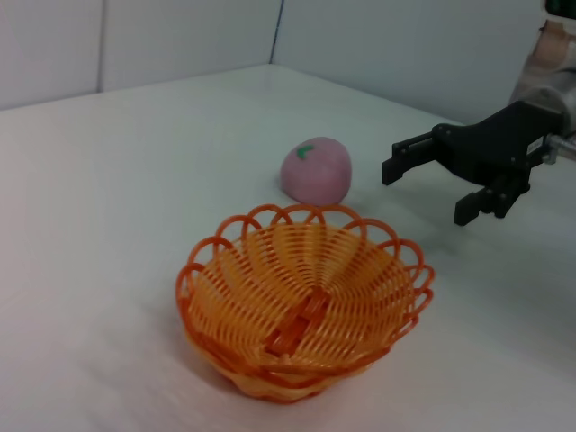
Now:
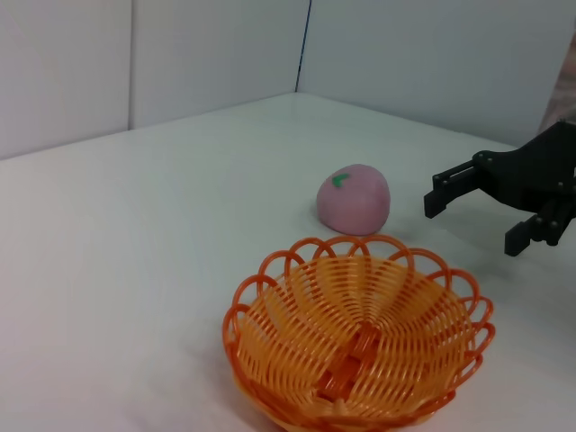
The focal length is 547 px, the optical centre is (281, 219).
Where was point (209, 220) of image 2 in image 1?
[173, 186]
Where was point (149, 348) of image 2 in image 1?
[106, 303]
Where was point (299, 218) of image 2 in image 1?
[262, 187]
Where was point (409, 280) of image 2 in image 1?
[361, 248]
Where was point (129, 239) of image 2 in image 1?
[91, 200]
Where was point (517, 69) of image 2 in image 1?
[486, 52]
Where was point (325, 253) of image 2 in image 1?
[282, 220]
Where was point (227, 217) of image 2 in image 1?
[191, 183]
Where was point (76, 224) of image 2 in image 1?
[38, 183]
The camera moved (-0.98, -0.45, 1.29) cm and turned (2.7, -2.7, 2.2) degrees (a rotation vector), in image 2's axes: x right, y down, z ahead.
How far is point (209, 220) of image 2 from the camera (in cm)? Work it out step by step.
Same point in image 1: (173, 186)
Lens distortion: small
With the camera's turn undone = (173, 186) rotated by (-2.7, 2.7, -2.2) degrees = (199, 216)
Disparity in x = 199 − 209 = -10 px
Pixels from centre = 199 − 281 = -82 px
Depth = (focal length × move right − pixels from centre × move ahead) / disparity = (547 × (-0.98) − (-82) × 1.29) / (-10) = (-536.06 − (-105.78)) / (-10) = -430.28 / (-10) = 43.0 cm
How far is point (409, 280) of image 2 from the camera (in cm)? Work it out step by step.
Same point in image 1: (361, 248)
Lens distortion: small
With the camera's turn undone = (361, 248) rotated by (-2.7, 2.7, -2.2) degrees = (389, 271)
Disparity in x = 389 − 409 = -20 px
Pixels from centre = 389 − 281 = 108 px
Depth = (focal length × move right − pixels from centre × move ahead) / disparity = (547 × (-0.98) − 108 × 1.29) / (-20) = (-536.06 − 139.32) / (-20) = -675.38 / (-20) = 33.8 cm
